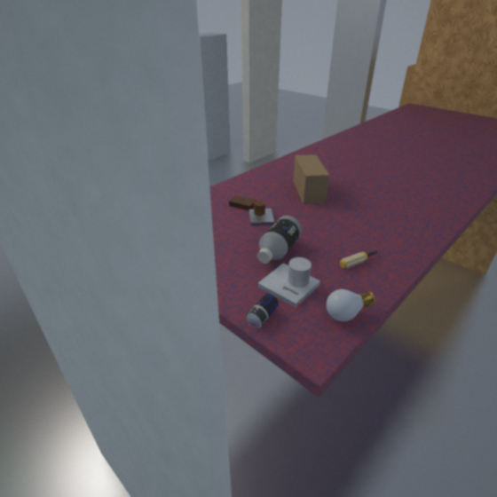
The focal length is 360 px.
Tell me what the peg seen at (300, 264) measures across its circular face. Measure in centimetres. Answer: 4.3 cm.
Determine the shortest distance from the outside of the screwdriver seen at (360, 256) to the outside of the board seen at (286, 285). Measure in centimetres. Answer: 7.6 cm.
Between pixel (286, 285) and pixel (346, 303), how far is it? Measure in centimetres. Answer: 13.8 cm.
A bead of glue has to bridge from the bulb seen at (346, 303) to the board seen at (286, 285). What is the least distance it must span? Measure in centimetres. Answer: 5.0 cm.
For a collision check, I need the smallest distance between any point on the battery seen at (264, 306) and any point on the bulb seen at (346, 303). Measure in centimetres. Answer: 8.7 cm.
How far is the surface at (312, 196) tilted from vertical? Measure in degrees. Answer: 0 degrees.
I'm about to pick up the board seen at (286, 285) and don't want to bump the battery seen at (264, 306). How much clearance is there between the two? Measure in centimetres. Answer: 2.8 cm.
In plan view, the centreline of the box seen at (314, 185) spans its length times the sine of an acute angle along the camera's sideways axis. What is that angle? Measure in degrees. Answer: 5 degrees.
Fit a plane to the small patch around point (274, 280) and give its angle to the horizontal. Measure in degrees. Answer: 0 degrees.
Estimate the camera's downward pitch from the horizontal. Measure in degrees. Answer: 35 degrees.
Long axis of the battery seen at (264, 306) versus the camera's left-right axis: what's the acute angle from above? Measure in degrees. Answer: 56 degrees.
